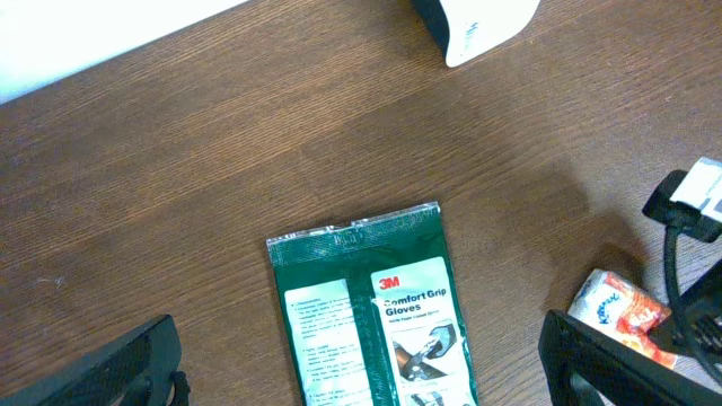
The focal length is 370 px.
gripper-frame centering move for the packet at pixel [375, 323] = 0.01 metres to the right, 0.14 metres down
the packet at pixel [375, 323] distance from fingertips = 0.20 metres
